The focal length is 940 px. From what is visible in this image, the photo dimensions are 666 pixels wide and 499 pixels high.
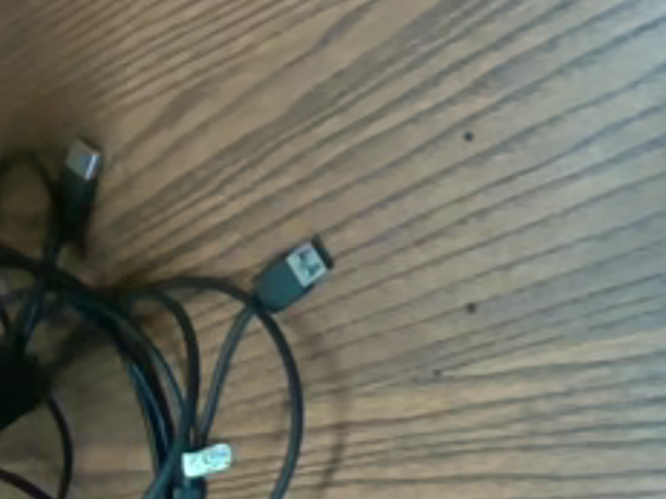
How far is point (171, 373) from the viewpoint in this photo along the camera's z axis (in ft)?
1.22

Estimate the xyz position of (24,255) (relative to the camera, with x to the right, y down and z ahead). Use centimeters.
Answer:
(-12.7, 0.3, 39.8)

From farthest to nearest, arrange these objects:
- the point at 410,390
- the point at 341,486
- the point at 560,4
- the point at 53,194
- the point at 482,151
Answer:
the point at 53,194 > the point at 341,486 > the point at 410,390 > the point at 482,151 > the point at 560,4

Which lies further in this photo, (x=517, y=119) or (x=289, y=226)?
(x=289, y=226)

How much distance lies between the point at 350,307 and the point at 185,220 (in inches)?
2.92

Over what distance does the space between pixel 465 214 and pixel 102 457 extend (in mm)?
206

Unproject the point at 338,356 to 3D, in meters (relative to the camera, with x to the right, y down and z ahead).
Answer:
(0.003, 0.038, 0.329)

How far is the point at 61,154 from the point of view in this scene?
1.246 ft

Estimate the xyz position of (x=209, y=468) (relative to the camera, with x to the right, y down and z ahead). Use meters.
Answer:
(-0.048, 0.086, 0.368)

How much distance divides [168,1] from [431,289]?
0.14 m

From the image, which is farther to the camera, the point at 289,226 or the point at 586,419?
the point at 289,226

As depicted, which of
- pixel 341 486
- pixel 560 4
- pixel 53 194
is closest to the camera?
pixel 560 4

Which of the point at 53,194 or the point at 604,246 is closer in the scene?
the point at 604,246

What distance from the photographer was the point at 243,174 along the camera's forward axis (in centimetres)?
33.5

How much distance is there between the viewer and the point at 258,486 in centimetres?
36.3

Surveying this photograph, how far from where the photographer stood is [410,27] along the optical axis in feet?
0.95

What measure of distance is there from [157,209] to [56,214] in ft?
0.17

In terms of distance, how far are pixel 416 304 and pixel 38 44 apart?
18.3cm

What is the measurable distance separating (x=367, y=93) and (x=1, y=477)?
10.62 inches

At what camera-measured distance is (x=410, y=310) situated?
30.9cm

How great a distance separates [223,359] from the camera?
0.35 m

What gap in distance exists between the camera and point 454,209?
294 millimetres

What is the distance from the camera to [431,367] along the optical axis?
1.016ft
